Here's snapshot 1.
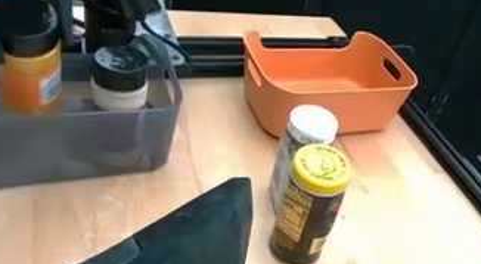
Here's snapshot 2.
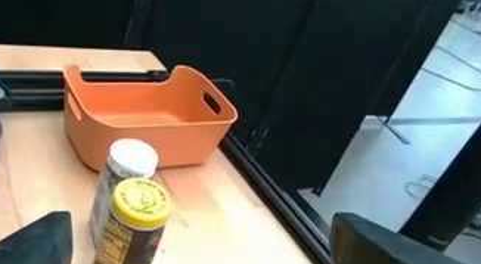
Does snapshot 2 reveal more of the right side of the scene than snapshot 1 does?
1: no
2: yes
2: yes
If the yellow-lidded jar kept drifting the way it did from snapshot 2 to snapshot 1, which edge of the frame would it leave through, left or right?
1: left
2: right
2: right
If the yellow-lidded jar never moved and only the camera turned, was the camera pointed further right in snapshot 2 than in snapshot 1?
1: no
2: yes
2: yes
